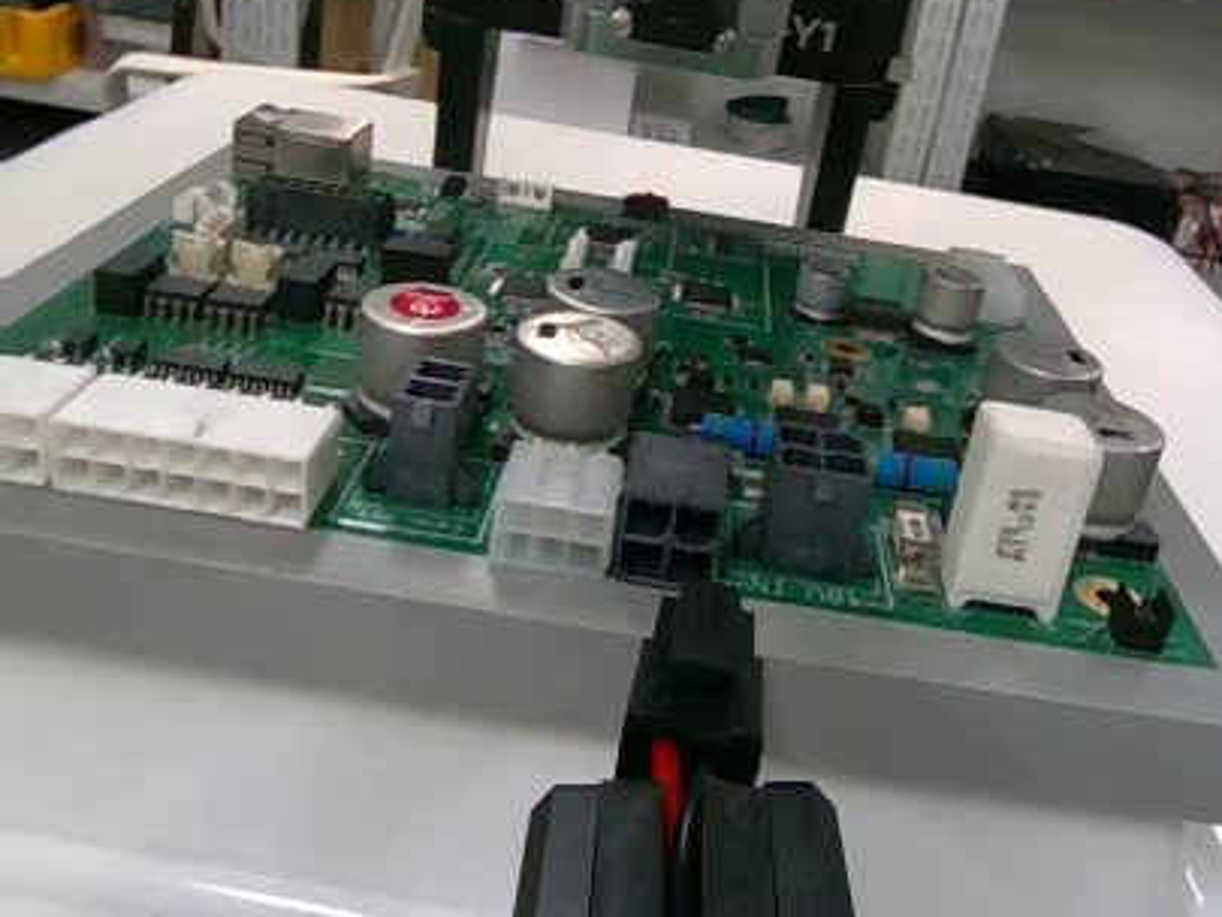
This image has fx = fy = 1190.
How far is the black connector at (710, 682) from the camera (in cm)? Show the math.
Real span ≈ 1.3 cm
Opposite edges: (634, 680), (761, 684)
Apparent span = √((761 - 634)² + (684 - 680)²) = 127 px
Distance = focal length · real span / apparent span = 1190 · 1.3 / 127 = 12.2 cm
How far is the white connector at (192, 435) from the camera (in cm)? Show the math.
Real span ≈ 1.5 cm
Opposite edges: (181, 507), (199, 390)
Apparent span = √((199 - 181)² + (507 - 390)²) = 118 px
Distance = focal length · real span / apparent span = 1190 · 1.5 / 118 = 15.1 cm
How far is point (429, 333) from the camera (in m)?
0.166
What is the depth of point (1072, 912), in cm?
14.8
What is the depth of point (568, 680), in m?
0.138
